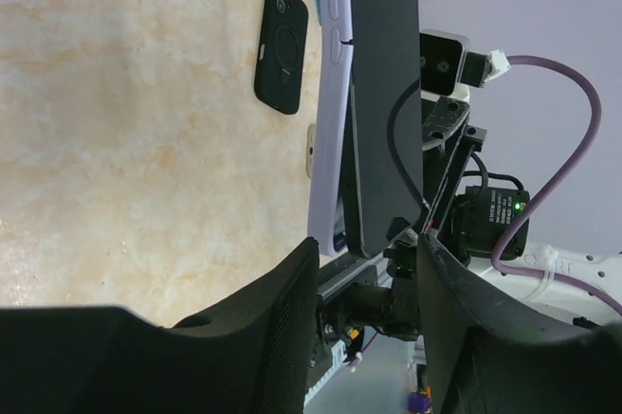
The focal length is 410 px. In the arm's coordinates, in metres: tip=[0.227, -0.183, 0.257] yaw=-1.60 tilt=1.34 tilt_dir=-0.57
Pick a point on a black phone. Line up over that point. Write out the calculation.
Black phone: pixel (283, 29)
Going straight down, the gripper lands at: (10, 239)
Error right in the picture ≈ 0.241 m
Error up in the picture ≈ 0.250 m
Picture right, in the arm's axes = (cos(yaw), sin(yaw)) = (cos(-1.60), sin(-1.60)) = (-0.029, -1.000)
Picture up, in the arm's axes = (-sin(yaw), cos(yaw)) = (1.000, -0.029)
Move = error right * picture right + error up * picture up = 0.241 * (-0.029, -1.000) + 0.250 * (1.000, -0.029) = (0.243, -0.248) m
Target = tip + move = (0.227, -0.183) + (0.243, -0.248) = (0.470, -0.431) m
Length of the move = sqrt(0.243^2 + (-0.248)^2) = 0.347 m
Lined up before the move (within 0.02 m)? 0.347 >= 0.02, so no
